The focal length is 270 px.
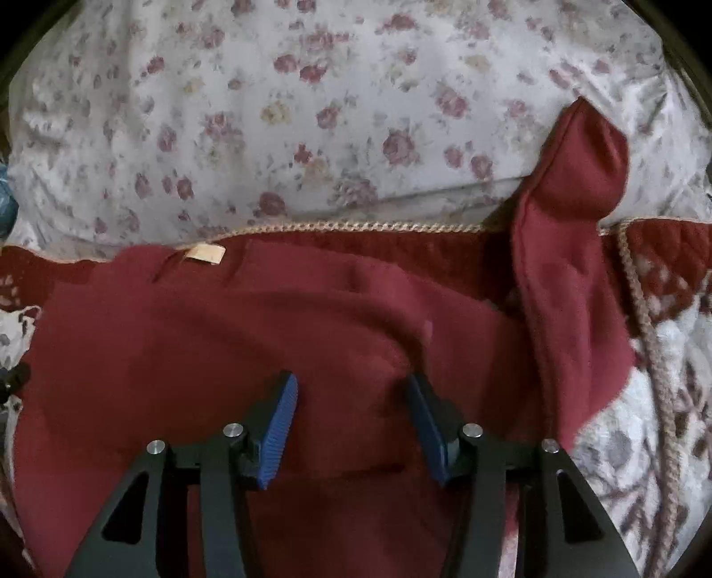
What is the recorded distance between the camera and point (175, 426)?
115 millimetres

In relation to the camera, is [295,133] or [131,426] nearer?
[131,426]

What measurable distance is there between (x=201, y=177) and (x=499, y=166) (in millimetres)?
259

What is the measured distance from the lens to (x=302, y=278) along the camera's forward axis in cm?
17.9

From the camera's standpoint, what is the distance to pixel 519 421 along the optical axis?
0.102 metres

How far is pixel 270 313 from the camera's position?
15.5cm

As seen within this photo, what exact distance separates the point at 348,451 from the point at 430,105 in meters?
0.236

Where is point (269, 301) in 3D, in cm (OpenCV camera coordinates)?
(-4.9, -0.3, 15.9)

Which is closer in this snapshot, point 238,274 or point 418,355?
point 418,355

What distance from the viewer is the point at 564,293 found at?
0.427ft

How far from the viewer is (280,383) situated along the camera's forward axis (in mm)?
107

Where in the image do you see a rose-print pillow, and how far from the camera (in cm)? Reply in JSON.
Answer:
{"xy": [312, 116], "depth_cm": 17.6}

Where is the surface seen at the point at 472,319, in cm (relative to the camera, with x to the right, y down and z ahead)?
(6.9, 0.8, 14.6)

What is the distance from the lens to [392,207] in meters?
0.210

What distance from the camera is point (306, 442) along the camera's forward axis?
0.110m

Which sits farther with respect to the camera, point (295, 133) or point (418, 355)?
point (295, 133)

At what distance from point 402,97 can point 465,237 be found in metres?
0.126

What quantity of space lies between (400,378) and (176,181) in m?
0.260
